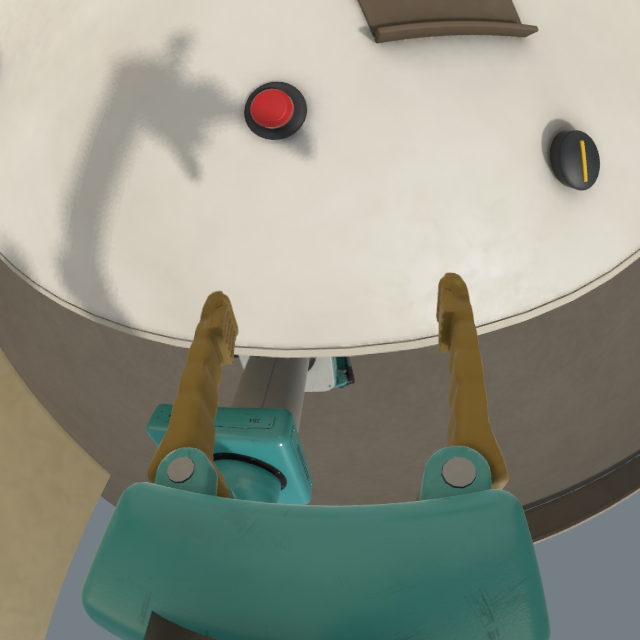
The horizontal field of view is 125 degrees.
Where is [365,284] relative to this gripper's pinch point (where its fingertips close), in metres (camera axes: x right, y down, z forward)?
(0.051, -0.036, 0.197)

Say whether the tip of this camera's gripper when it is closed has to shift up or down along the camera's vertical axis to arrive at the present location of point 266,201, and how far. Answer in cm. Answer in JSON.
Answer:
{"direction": "up", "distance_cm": 13.0}

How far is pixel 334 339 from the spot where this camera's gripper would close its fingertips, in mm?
250

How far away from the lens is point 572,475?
2181 millimetres

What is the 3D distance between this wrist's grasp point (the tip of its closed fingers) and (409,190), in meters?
0.212

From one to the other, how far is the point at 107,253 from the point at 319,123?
0.365 meters

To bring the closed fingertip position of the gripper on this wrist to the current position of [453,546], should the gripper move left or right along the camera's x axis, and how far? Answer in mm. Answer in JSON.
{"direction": "right", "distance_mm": 16}

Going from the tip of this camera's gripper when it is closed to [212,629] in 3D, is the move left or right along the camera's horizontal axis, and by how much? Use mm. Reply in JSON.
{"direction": "left", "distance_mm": 27}

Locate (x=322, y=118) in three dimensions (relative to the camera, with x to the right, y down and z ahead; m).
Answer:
(0.003, -0.220, 0.269)

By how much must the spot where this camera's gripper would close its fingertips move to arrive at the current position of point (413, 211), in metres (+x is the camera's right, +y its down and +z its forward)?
(0.102, -0.118, 0.142)

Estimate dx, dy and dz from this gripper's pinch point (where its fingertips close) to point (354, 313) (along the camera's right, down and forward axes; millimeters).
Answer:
(39, 1, 221)

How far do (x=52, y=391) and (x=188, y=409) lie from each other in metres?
3.196

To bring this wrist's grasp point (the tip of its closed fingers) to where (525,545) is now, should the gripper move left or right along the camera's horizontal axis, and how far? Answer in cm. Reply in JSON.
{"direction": "right", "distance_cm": 3.1}

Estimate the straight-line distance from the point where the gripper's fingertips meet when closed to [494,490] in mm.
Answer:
140

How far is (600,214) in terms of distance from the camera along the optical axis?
27.4 cm

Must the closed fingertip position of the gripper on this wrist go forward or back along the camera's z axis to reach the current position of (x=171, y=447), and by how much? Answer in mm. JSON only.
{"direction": "back", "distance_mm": 95}

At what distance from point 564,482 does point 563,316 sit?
2789mm

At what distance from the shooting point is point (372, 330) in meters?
0.410

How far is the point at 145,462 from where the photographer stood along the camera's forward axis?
2320 mm

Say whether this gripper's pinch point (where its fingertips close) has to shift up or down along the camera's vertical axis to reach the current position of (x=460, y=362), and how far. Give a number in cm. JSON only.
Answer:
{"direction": "down", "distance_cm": 2.6}
